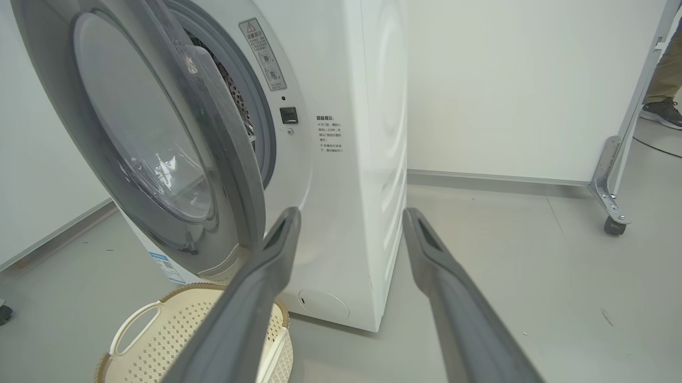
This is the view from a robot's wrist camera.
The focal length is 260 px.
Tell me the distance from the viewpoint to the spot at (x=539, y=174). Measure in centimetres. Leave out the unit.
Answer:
82.8
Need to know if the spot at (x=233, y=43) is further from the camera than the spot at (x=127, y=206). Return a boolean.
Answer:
false
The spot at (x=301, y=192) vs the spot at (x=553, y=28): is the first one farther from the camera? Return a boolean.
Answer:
false
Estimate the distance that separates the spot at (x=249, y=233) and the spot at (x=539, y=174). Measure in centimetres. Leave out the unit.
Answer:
92.6
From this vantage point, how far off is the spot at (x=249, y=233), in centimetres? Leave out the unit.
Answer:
27.4
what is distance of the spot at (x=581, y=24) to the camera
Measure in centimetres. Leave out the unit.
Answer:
58.9
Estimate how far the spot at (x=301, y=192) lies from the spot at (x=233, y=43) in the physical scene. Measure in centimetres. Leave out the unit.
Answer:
20.0
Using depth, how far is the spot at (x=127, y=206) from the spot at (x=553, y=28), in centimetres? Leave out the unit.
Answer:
102.1
